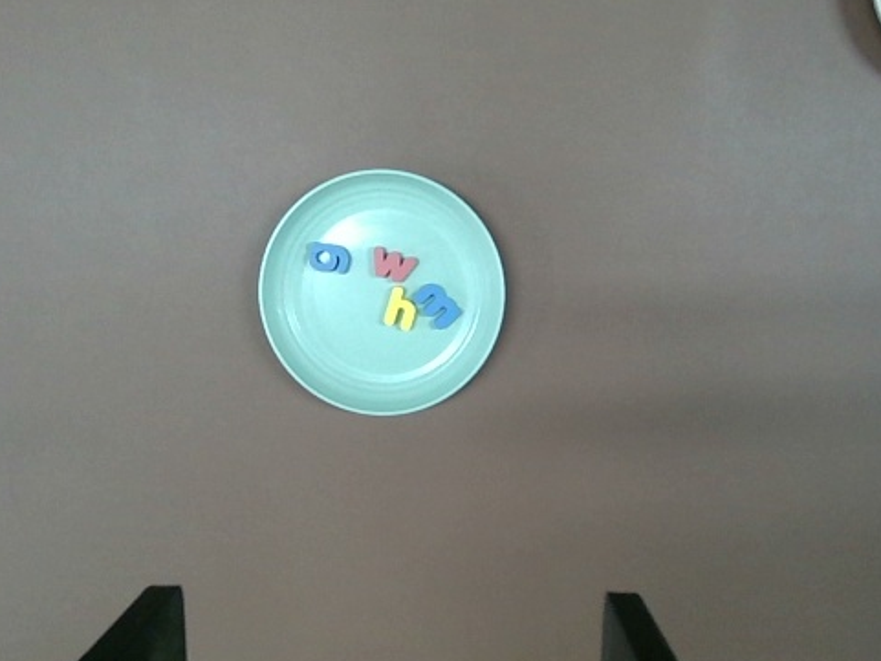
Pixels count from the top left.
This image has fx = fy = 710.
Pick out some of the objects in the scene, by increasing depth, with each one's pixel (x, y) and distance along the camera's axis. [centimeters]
- blue plastic letter: [323, 257], 58.6 cm
- red letter w: [389, 264], 59.0 cm
- blue plastic letter: [435, 301], 59.2 cm
- mint green plate: [381, 292], 59.7 cm

